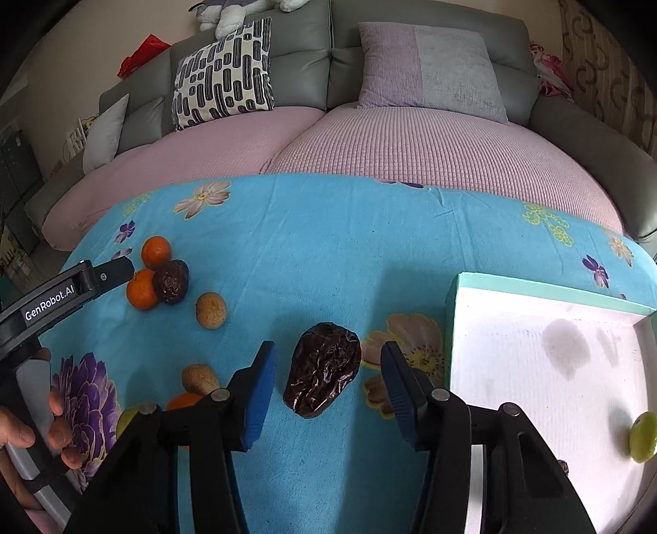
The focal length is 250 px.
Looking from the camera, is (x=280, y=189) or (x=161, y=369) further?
(x=280, y=189)

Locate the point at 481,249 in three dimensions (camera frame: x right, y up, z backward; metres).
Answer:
(0.135, 0.029, -0.188)

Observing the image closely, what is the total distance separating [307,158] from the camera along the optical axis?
1.166ft

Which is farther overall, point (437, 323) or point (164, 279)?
point (164, 279)

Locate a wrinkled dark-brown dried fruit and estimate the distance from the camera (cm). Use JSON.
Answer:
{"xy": [323, 367], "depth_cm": 12.3}

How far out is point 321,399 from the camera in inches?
4.66

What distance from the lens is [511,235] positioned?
7.64 inches

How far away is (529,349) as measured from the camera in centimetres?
12.7

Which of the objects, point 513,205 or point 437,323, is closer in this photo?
point 437,323

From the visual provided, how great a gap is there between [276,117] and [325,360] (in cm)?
67.0

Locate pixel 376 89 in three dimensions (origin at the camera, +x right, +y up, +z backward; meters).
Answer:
(0.121, 0.474, -0.477)

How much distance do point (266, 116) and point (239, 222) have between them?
20.29 inches

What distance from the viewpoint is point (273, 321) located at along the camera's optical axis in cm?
17.0

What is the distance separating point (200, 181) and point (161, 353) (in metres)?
0.267

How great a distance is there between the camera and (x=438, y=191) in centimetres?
24.9

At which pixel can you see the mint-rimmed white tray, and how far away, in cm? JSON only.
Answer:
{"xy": [534, 369], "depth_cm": 11.7}

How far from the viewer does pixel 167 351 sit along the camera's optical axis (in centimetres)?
16.1

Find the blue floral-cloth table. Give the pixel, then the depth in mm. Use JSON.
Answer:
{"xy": [328, 246], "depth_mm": 207}

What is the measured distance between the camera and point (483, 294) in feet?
0.469

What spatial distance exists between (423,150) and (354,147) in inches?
4.18
